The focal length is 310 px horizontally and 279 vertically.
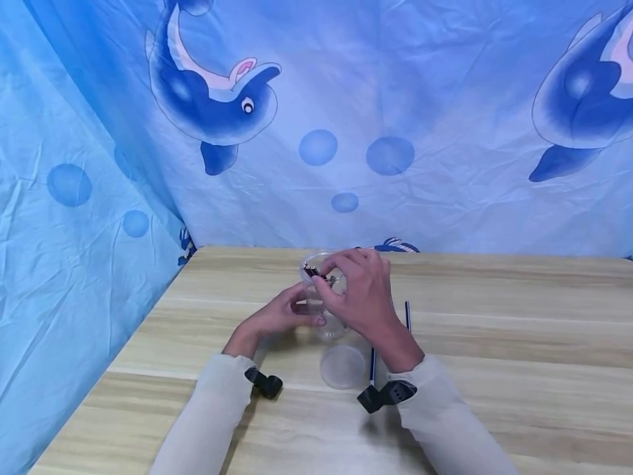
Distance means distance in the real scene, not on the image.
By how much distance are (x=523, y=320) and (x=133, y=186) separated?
78.0 cm

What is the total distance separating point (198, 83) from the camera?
520 mm

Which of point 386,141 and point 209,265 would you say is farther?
point 209,265

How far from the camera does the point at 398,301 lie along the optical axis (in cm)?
58.4

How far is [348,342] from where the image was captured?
538 mm

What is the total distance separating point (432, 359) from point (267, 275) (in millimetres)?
432

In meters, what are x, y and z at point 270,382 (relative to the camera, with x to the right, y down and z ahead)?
(-0.068, 0.241, 0.462)

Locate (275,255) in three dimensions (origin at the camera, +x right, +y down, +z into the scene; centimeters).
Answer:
(-9.9, 4.7, 74.6)

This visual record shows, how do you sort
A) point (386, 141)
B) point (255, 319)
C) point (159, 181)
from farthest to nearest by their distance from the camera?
point (159, 181)
point (386, 141)
point (255, 319)

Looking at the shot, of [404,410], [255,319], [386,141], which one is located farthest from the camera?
[386,141]

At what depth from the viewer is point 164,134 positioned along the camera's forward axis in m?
0.603

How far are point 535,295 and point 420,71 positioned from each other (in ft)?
1.588

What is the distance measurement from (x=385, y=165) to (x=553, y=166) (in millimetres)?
289

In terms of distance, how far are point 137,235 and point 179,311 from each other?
0.188 m

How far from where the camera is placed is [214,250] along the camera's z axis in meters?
0.790

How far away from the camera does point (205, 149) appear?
0.609 metres

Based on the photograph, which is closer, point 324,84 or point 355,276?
point 355,276

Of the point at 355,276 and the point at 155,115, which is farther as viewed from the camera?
the point at 155,115

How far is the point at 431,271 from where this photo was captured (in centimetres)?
64.3

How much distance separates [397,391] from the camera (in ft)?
1.135

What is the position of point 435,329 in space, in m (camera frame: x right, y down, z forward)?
(0.210, 0.179, 0.529)

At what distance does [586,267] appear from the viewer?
0.602 m

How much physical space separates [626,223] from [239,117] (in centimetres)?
76.0
